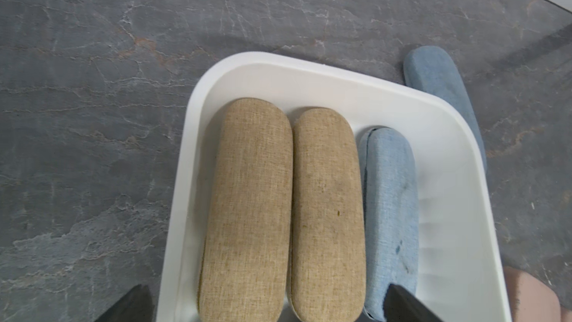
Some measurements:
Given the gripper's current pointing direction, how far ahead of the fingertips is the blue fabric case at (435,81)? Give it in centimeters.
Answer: Estimated 22.8 centimeters.
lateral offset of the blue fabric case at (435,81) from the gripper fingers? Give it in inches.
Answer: 7.4 inches right to line up with the blue fabric case at (435,81).
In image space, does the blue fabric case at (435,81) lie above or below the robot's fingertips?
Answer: The blue fabric case at (435,81) appears above the robot's fingertips in the photo.
